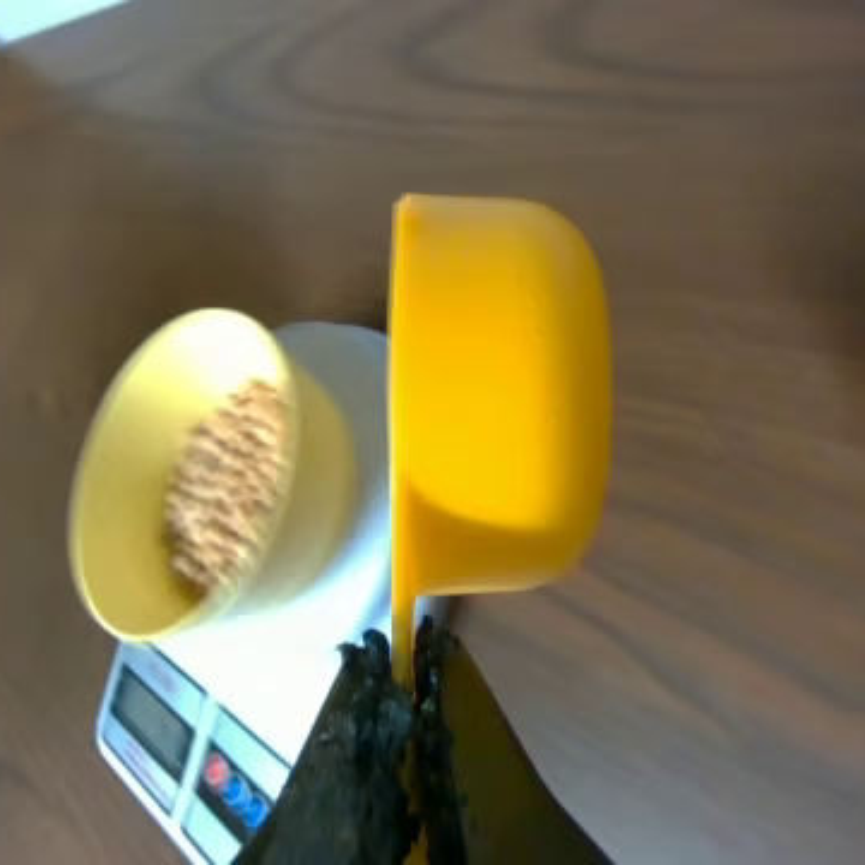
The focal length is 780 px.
<question>Camera distance of the scoop at <500, 395>?
A. 0.100 m
B. 0.311 m
C. 0.146 m
D. 0.213 m</question>
<answer>A.</answer>
<question>How long is the scoop at <500, 395>, measured along its longest visible side?
A. 0.056 m
B. 0.081 m</question>
<answer>A.</answer>
